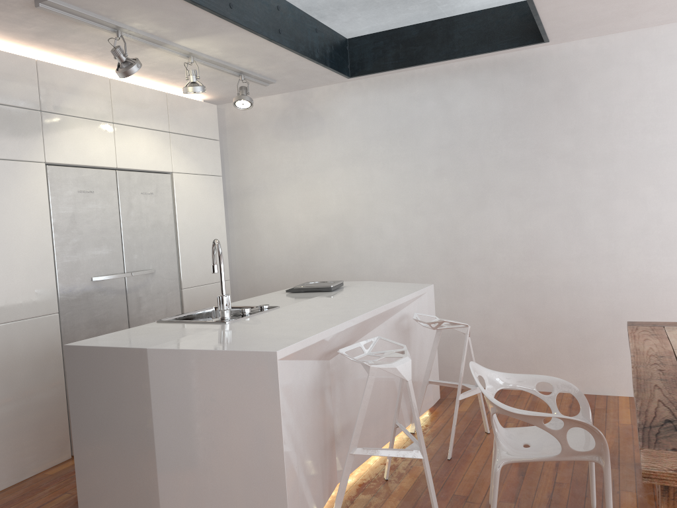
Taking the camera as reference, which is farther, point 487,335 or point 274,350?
point 487,335

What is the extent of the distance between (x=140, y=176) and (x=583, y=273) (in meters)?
3.26

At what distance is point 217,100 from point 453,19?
2145 mm

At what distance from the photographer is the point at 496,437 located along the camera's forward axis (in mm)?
2392

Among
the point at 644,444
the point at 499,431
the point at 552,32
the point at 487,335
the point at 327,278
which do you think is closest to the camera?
the point at 644,444

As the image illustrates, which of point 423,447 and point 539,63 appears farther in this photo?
point 539,63

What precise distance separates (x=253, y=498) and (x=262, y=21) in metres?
2.67

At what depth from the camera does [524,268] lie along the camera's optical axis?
4.35 meters

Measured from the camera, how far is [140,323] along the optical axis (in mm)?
4211

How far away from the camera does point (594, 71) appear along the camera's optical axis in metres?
4.05

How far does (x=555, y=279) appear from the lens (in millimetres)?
4262

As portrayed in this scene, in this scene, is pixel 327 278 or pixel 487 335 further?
pixel 327 278

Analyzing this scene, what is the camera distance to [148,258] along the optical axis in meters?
4.31

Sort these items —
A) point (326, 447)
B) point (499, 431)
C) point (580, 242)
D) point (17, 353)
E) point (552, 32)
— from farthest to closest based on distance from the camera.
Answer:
point (580, 242) → point (552, 32) → point (17, 353) → point (326, 447) → point (499, 431)

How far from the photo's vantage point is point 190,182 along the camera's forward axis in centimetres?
475

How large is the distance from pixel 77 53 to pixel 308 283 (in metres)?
2.07

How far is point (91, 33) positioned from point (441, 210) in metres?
2.70

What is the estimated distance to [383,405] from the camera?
11.0ft

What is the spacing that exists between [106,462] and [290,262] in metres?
2.93

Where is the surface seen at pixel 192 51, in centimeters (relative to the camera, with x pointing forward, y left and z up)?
(373, 93, 129)

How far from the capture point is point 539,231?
14.1ft

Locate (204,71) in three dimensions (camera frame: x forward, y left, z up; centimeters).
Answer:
(425, 97, 132)

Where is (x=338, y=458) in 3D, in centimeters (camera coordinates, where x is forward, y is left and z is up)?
(292, 0, -102)
